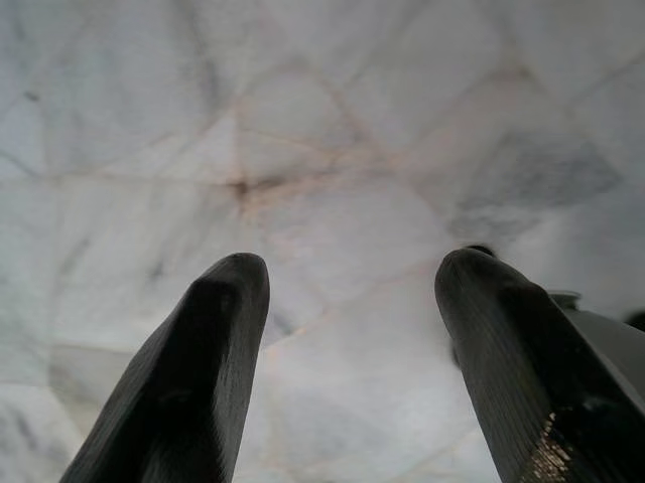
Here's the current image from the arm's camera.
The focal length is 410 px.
I'm wondering how far pixel 21,316 is from pixel 1,31.
[A] 95.1 centimetres
[B] 60.8 centimetres
=> [B] 60.8 centimetres
Estimate the distance that separates pixel 63,24 and pixel 78,41.
[A] 5.0 centimetres
[B] 3.1 centimetres
[C] 1.9 centimetres
=> [A] 5.0 centimetres
I want to know how far pixel 63,24 is from the camera.
[A] 85.3 centimetres
[B] 301.9 centimetres
[C] 198.1 centimetres
[D] 130.0 centimetres
=> [A] 85.3 centimetres
